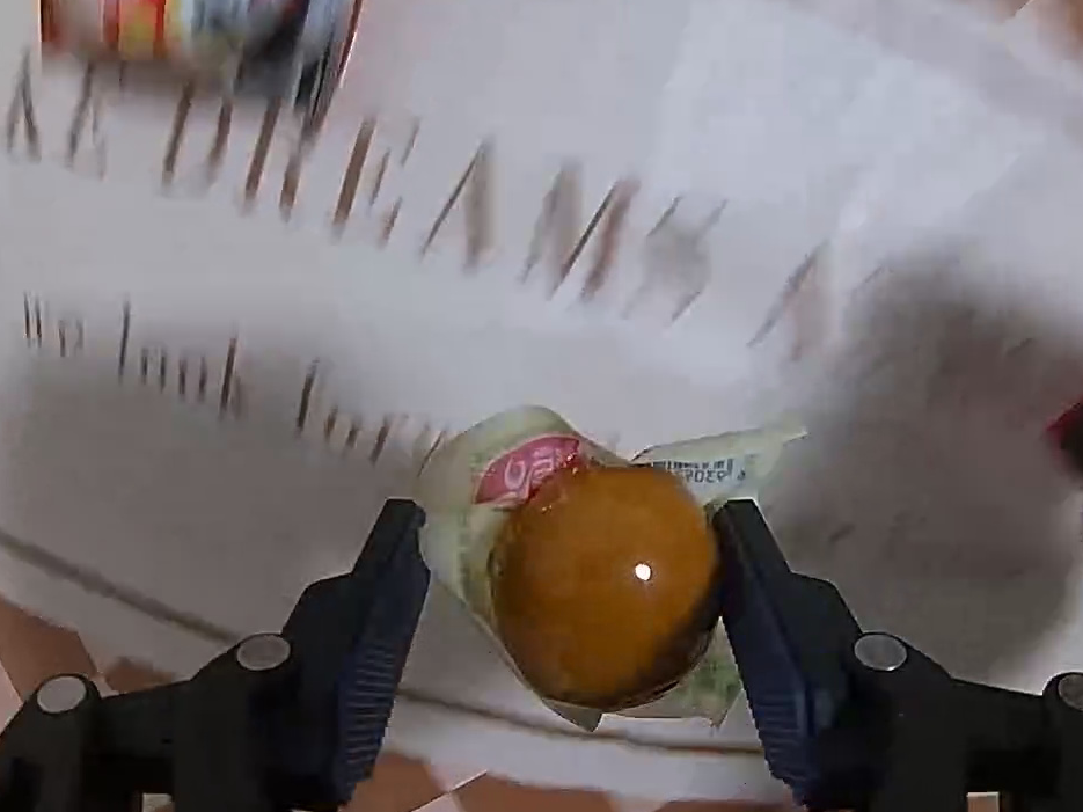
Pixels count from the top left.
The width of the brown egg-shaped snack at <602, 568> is 0.032 metres.
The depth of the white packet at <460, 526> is 0.112 metres.
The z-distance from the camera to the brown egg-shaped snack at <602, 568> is 0.093 metres.
